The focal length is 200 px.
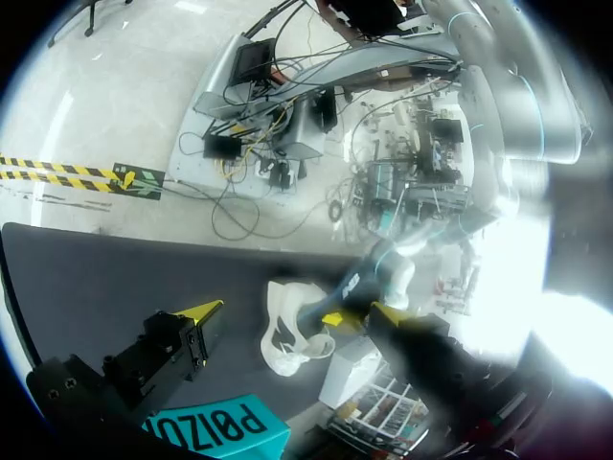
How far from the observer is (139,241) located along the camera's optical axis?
24.3 centimetres

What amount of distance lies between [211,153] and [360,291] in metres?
0.89

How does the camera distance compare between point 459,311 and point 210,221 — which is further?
point 459,311

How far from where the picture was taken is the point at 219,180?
957 millimetres

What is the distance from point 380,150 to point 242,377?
274.5cm

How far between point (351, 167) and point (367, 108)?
0.98 m

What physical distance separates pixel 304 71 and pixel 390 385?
548.1cm

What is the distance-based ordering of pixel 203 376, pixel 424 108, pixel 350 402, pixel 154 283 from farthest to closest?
pixel 424 108, pixel 350 402, pixel 203 376, pixel 154 283

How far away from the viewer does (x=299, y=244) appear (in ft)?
5.05

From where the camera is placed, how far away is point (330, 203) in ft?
5.74

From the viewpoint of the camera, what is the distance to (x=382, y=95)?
243.4cm

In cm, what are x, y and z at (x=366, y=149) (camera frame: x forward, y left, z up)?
(212.0, -77.4, 95.5)

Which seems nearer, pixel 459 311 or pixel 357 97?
pixel 459 311

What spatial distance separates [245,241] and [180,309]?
92.9cm

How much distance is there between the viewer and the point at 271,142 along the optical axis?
43.81 inches

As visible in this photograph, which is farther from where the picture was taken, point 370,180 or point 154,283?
point 370,180

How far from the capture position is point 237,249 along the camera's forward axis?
373mm

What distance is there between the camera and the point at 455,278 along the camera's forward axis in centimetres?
151.2

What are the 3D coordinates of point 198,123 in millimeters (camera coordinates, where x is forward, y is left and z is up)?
(811, 503, 544)

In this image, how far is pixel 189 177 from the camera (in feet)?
2.79

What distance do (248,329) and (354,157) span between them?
6.494 feet

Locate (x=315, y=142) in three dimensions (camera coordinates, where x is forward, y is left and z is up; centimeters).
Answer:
(107.1, -9.1, 51.3)

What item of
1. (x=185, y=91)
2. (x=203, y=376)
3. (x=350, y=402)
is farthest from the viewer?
(x=350, y=402)
